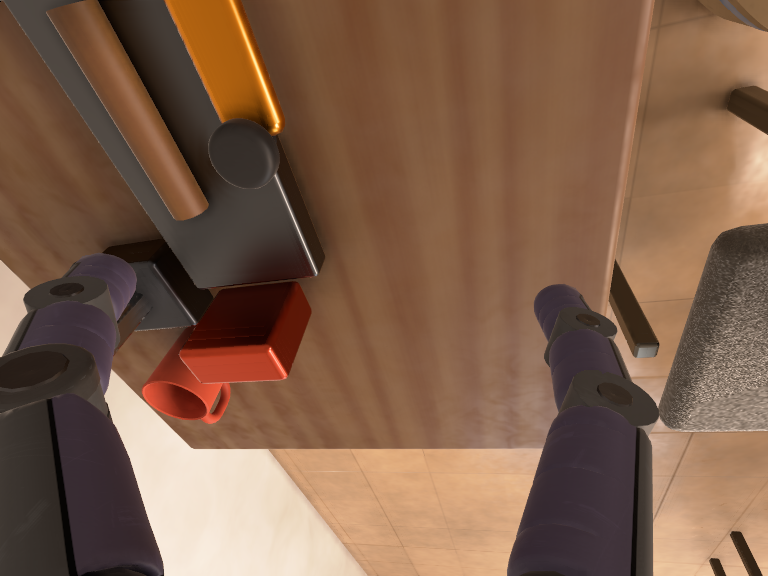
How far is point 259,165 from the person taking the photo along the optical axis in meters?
0.164

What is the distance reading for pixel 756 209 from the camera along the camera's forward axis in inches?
42.35

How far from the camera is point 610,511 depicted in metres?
0.063

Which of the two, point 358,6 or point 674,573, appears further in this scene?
point 674,573

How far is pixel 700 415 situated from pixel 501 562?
111.29 inches

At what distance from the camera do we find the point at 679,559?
103.22 inches

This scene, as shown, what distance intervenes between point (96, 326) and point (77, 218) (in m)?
0.358

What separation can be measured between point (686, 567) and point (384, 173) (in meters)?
3.686

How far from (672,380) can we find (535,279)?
29.91 inches

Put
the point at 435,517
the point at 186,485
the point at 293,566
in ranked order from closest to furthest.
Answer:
the point at 186,485, the point at 293,566, the point at 435,517

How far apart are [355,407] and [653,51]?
0.983 m

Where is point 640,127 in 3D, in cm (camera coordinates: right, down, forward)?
(62.4, -39.0, 98.0)

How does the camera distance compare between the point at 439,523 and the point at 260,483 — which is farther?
the point at 439,523

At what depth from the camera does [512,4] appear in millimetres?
230

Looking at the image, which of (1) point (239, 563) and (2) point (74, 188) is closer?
(2) point (74, 188)

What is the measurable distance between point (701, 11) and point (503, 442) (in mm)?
960

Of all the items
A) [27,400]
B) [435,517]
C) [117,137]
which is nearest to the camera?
[27,400]

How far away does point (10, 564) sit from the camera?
4.8cm

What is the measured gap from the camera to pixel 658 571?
2798 millimetres

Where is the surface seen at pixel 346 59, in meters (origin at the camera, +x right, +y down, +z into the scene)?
(-0.024, -0.147, 0.259)

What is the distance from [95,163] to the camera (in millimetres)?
331

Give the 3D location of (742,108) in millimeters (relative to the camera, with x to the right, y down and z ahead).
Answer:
(775, -388, 872)

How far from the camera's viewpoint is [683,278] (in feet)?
4.075
